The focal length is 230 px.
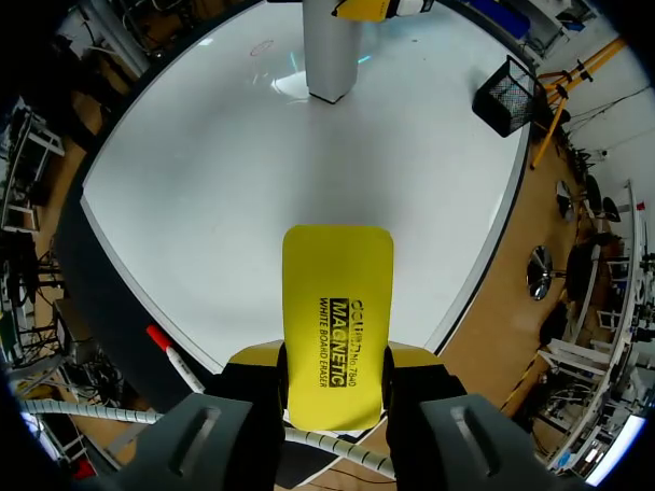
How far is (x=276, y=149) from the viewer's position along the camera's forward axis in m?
0.23

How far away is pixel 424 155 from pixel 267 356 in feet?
0.83

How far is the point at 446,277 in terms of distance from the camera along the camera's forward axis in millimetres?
224

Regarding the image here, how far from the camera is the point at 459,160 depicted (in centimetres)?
23.3

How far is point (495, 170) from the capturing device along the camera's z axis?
23.6cm

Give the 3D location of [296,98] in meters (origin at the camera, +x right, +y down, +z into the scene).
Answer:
(-0.038, -0.177, 0.231)

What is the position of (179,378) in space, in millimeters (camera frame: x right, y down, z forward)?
(-189, 167, 205)

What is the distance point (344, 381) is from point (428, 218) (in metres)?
0.20

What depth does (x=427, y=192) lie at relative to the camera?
0.23 metres

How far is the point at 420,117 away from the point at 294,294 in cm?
26.4

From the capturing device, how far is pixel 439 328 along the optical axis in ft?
0.72

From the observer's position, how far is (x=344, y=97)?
233 mm

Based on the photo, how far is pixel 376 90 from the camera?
0.773 feet

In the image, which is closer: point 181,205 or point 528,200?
point 181,205

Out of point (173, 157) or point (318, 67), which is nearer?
point (318, 67)

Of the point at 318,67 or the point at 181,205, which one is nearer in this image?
the point at 318,67

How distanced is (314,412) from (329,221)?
0.565 ft

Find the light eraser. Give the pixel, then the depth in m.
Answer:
[338,290], 0.091 m
